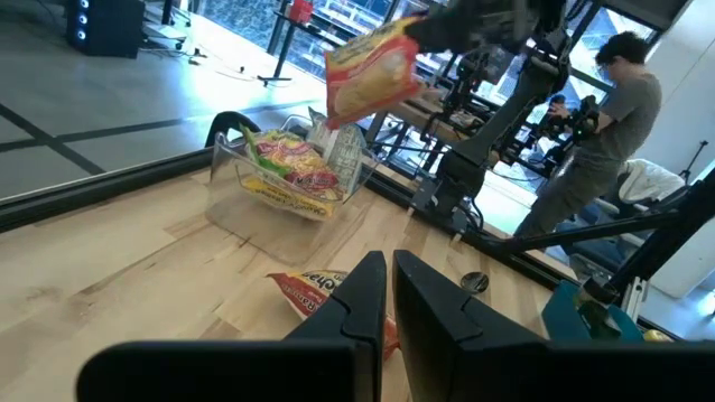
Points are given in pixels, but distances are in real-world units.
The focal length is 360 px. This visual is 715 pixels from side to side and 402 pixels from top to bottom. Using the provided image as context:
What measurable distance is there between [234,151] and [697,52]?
460.4 cm

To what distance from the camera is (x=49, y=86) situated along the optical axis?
2364 millimetres

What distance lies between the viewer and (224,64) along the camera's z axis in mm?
4549

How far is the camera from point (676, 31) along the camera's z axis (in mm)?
3385

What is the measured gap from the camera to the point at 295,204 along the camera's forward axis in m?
0.411

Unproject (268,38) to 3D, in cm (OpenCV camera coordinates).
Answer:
(-116.6, -212.6, 475.2)

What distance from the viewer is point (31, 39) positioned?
2.843m

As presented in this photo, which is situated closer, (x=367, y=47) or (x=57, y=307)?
(x=57, y=307)

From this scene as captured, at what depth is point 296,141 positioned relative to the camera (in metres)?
0.536

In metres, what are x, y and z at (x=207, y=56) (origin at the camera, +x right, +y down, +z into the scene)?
(-1.883, -1.820, 4.566)

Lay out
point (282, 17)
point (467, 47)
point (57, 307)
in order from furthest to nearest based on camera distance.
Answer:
point (282, 17), point (467, 47), point (57, 307)

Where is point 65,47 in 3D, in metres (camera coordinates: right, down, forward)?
(-2.402, -1.264, 2.980)

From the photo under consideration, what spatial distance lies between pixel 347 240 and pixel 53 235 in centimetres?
35.1

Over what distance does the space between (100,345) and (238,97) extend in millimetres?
3755

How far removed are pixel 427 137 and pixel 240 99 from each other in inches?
94.15

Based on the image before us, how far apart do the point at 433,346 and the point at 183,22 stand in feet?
18.900

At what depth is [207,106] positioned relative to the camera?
10.478 ft

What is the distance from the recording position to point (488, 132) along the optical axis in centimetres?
71.1

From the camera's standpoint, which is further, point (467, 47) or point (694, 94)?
point (694, 94)

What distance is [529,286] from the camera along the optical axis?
0.689 meters

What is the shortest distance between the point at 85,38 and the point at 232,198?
140.55 inches

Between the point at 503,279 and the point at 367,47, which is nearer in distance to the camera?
the point at 367,47

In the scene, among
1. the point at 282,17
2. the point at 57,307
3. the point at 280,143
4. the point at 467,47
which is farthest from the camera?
the point at 282,17
